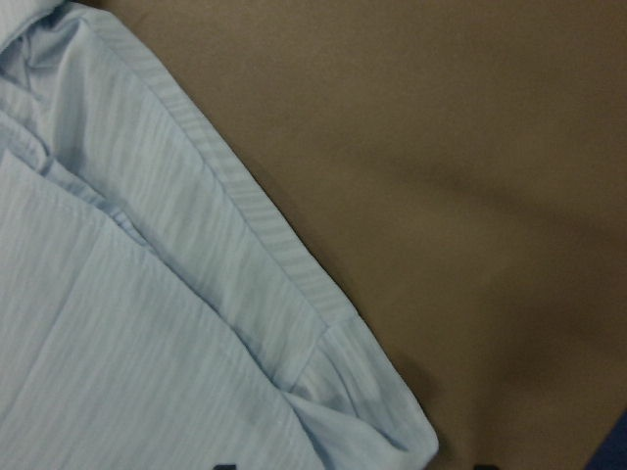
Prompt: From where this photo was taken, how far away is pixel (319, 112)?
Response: 16.1 centimeters

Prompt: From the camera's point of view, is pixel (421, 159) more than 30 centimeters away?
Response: No

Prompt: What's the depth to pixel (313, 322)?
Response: 16.2 centimeters

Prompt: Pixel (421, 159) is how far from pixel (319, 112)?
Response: 4.0 centimeters

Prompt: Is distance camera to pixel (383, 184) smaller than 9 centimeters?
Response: No

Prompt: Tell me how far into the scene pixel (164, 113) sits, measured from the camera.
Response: 17.5 centimeters

